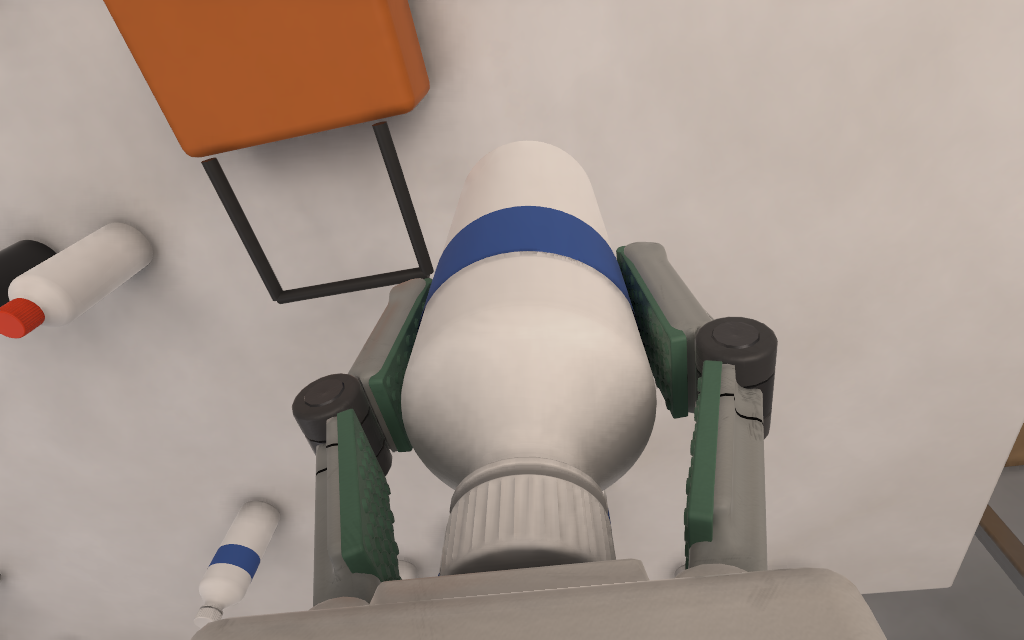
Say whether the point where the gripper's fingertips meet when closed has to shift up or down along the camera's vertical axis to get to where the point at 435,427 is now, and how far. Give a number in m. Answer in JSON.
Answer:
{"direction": "down", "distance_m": 0.023}

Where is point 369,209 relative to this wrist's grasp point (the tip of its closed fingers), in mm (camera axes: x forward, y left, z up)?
(388, 153, 112)

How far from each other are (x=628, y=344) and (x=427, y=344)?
0.040 meters

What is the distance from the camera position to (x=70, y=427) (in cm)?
73.3

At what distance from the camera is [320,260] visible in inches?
22.84

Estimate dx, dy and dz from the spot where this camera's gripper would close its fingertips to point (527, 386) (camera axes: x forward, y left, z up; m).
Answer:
(-0.062, 0.002, -0.014)

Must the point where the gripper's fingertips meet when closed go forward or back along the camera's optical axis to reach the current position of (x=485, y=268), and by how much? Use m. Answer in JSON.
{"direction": "back", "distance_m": 0.041}

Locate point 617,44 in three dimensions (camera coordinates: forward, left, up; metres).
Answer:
(0.457, -0.091, 0.238)

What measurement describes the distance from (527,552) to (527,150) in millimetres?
152

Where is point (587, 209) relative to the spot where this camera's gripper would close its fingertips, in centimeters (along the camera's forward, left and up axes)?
(0.3, -1.8, 3.1)

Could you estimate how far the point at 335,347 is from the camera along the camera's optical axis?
64.4 cm

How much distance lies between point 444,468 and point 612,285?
0.056 meters

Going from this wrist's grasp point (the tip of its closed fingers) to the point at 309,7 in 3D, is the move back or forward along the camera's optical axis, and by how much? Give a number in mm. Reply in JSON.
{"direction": "forward", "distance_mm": 212}

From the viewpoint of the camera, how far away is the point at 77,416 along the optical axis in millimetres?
721

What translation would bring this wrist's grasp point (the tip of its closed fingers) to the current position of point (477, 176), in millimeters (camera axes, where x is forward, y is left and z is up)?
(30, 18, 49)

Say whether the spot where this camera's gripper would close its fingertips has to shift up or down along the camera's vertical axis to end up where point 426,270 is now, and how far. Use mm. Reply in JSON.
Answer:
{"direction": "up", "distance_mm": 41}

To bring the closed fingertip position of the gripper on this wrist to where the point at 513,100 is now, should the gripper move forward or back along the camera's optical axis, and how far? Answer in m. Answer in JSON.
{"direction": "forward", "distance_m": 0.326}

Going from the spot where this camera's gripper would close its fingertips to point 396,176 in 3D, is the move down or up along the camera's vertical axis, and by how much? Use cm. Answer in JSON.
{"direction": "up", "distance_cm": 11.1}

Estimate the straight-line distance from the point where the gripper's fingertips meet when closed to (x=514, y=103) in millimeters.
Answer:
382

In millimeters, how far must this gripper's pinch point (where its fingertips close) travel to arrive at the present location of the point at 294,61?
341
